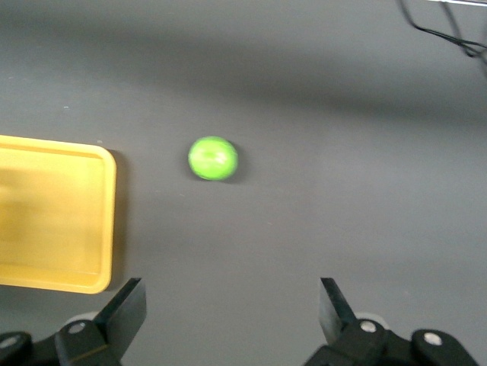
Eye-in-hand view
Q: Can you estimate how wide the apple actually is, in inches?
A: Roughly 3.1in
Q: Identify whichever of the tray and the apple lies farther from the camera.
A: The tray
